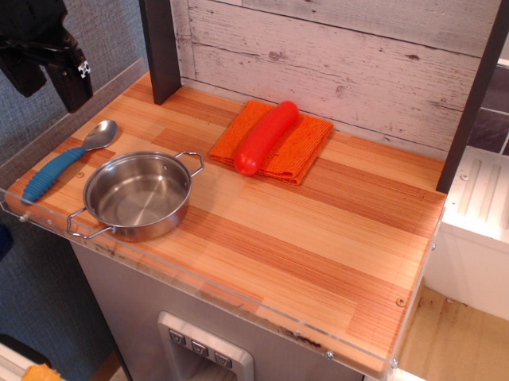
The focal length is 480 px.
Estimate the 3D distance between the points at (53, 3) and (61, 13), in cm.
1.1
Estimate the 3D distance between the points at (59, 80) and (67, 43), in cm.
3.2
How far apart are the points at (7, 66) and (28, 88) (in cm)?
2.9
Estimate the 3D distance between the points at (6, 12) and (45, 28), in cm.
3.1
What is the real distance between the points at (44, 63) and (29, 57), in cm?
1.7
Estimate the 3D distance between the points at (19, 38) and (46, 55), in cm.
2.3
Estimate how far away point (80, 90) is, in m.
0.40
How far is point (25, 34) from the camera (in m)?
0.36
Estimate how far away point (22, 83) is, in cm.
41.7
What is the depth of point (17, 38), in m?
0.36
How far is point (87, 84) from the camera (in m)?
0.40
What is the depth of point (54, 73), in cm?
36.8
